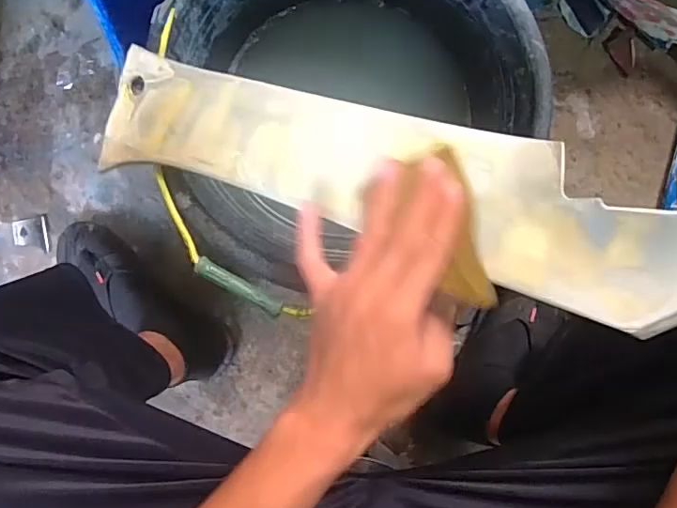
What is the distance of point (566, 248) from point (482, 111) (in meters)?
0.277

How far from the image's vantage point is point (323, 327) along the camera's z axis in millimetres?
353

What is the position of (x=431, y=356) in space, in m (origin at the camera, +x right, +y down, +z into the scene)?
(0.054, 0.059, 0.329)

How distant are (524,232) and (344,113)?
0.465ft

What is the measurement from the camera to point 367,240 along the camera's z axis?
351mm

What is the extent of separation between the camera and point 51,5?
0.677 m

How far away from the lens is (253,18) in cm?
53.9

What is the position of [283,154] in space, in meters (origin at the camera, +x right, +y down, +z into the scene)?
(-0.037, -0.067, 0.385)

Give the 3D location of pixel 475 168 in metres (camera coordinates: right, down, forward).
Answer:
(0.083, -0.051, 0.341)

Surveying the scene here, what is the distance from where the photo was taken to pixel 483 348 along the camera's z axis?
0.685 meters

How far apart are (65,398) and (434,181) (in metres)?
0.261

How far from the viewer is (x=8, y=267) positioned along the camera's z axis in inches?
27.98

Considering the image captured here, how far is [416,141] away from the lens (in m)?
0.357

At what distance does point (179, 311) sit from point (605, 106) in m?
0.610

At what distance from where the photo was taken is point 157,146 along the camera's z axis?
0.420 metres

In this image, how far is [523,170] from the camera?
32.5 cm

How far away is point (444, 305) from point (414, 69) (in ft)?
1.108

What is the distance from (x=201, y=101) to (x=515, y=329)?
457 mm
